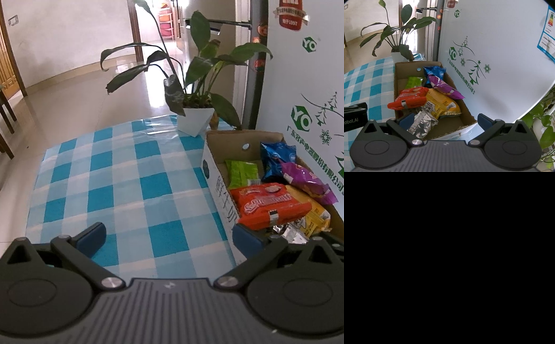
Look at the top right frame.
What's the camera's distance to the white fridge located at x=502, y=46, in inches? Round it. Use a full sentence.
The depth of the white fridge located at x=502, y=46 is 7 inches.
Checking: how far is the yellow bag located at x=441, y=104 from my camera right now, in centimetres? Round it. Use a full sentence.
The yellow bag located at x=441, y=104 has a depth from the camera of 26 centimetres.
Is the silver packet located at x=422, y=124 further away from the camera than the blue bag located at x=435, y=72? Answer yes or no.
No.
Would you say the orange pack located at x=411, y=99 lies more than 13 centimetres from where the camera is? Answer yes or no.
Yes.
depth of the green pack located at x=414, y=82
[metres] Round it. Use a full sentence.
The green pack located at x=414, y=82 has a depth from the camera of 0.35 metres.
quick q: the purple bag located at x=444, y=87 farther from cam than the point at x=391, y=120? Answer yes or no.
Yes.
